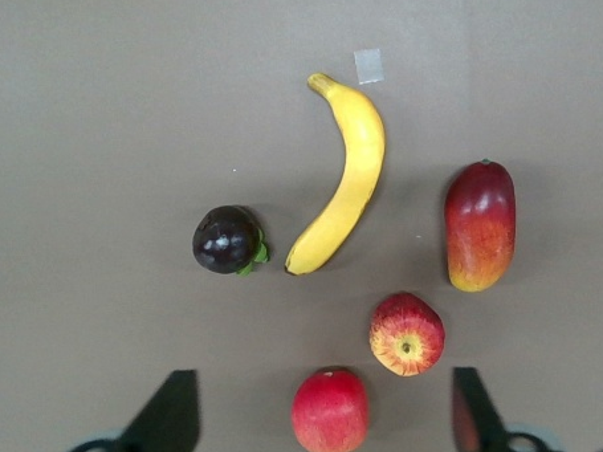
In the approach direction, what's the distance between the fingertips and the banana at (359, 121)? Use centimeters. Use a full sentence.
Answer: The along-axis distance from the fingertips to the banana at (359, 121) works out to 29.8 cm.
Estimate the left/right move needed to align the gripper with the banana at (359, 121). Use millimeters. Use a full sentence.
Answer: The sideways correction needed to align the end effector with the banana at (359, 121) is 10 mm to the right.
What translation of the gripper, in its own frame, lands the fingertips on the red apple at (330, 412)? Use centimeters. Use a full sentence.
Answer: The fingertips will meet the red apple at (330, 412) after a gripper-frame move of 1.6 cm to the left, 16.6 cm down and 29.2 cm forward.
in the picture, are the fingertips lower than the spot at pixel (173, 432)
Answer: No.
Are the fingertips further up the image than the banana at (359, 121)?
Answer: No.
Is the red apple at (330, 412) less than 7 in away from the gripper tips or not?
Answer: no
